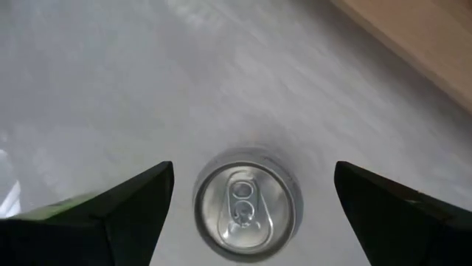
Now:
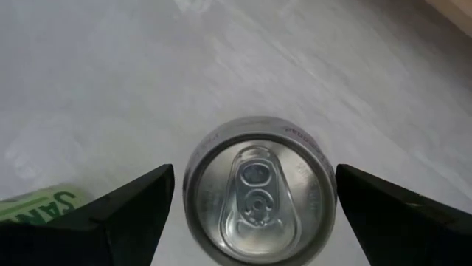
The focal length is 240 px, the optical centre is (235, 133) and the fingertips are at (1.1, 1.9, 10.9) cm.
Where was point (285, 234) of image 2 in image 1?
[261, 233]
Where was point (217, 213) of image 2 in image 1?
[215, 215]
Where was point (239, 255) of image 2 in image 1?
[229, 247]
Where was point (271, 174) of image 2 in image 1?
[252, 190]
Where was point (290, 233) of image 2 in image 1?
[265, 232]
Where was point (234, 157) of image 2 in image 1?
[228, 177]
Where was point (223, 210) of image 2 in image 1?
[219, 214]
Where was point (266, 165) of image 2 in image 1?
[249, 184]
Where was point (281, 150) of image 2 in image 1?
[260, 174]
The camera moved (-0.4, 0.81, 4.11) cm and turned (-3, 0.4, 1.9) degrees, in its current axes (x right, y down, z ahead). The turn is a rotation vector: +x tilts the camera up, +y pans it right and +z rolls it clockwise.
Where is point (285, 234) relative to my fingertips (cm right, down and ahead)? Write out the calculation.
In image 1: (261, 233)
Lens distortion: small
Without the rotation = (261, 233) rotated by (3, -0.4, -1.9) degrees = (262, 218)
Disparity in x = 262 − 285 = -23 px
Pixels from centre = 262 − 235 = 27 px
Depth = (focal length × move right − pixels from centre × move ahead) / disparity = (240 × (-0.4) − 27 × 4.11) / (-23) = (-96 − 110.97) / (-23) = -206.97 / (-23) = 9.0 cm
Right of the camera = (x − centre x) × depth / focal length = (285 − 235) × 9.0 / 240 = 1.9 cm
Down from the camera = (y − centre y) × depth / focal length = (234 − 133) × 9.0 / 240 = 3.8 cm
Offset = (right, down, depth) − fingertips = (1.9, 3.8, 9.0) − (1.1, 1.9, 10.9) = (0.8, 1.9, -1.9) cm
If I closed now, would that point be between the fingertips? maybe
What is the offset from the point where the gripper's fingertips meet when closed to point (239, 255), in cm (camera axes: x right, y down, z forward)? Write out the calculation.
In image 1: (229, 247)
Lens distortion: small
Without the rotation = (229, 247) rotated by (3, -0.4, -1.9) degrees = (231, 232)
Disparity in y = 232 − 255 = -23 px
Pixels from centre = 232 − 133 = 99 px
Depth = (focal length × move down − pixels from centre × move ahead) / disparity = (240 × 0.81 − 99 × 4.11) / (-23) = (194.4 − 406.89) / (-23) = -212.49 / (-23) = 9.2 cm
Right of the camera = (x − centre x) × depth / focal length = (239 − 235) × 9.2 / 240 = 0.2 cm
Down from the camera = (y − centre y) × depth / focal length = (255 − 133) × 9.2 / 240 = 4.7 cm
Offset = (right, down, depth) − fingertips = (0.2, 4.7, 9.2) − (1.1, 1.9, 10.9) = (-0.9, 2.8, -1.7) cm
If I closed now, would that point be between the fingertips? no
